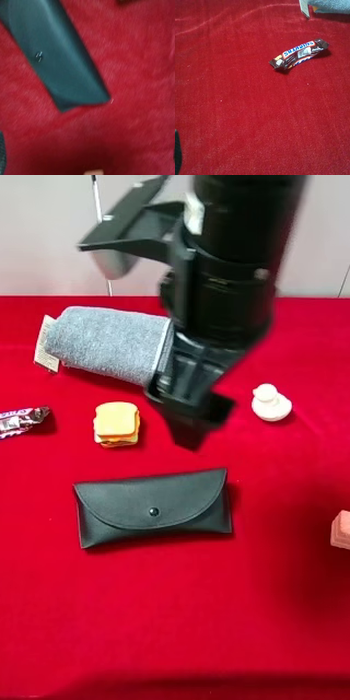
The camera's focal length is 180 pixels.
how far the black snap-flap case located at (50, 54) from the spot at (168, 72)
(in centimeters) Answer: 16.5
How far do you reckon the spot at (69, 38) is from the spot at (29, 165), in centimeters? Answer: 21.5
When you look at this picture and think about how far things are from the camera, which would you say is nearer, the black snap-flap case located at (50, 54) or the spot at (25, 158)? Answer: black snap-flap case located at (50, 54)
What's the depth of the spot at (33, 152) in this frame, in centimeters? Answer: 29.4
